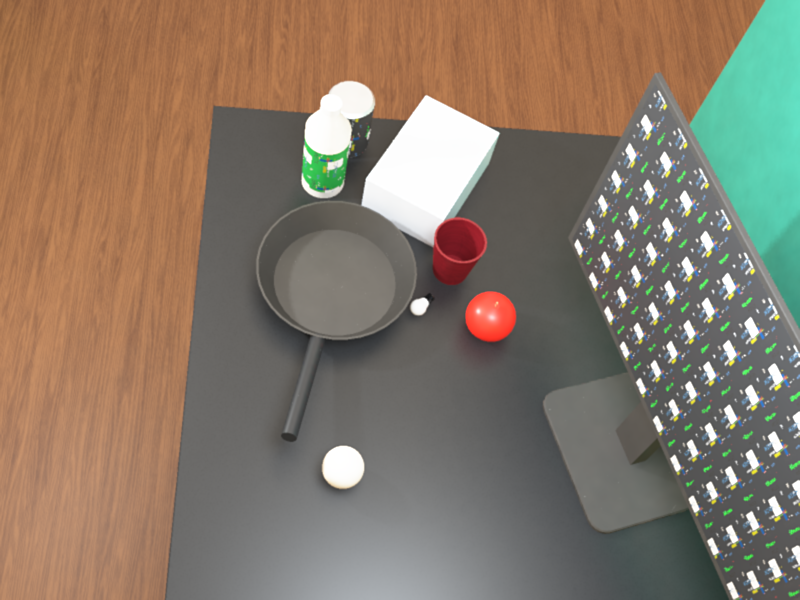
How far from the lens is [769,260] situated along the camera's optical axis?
4.661 feet

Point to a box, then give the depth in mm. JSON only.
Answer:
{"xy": [429, 169], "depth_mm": 1542}

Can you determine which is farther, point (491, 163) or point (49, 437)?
point (49, 437)

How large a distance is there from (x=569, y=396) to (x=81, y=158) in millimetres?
1489

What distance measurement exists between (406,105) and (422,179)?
3.807ft

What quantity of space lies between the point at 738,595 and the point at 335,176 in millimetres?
827

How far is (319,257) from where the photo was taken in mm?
1531

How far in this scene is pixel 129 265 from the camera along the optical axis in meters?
2.302

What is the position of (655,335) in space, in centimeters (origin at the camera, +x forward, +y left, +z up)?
(126.1, -32.5, -4.5)

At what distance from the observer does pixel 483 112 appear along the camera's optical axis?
8.747ft

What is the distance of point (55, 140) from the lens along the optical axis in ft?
8.007

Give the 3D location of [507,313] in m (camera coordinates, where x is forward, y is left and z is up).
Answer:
(1.458, -0.158, -0.020)

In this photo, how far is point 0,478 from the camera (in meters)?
2.028

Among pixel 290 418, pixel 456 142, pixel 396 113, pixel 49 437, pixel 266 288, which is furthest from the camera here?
pixel 396 113

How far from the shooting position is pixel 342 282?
151.6 centimetres

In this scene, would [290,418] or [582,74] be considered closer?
[290,418]

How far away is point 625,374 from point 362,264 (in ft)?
1.424

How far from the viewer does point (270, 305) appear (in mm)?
1434

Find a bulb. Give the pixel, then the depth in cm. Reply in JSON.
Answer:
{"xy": [421, 304], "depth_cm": 149.3}
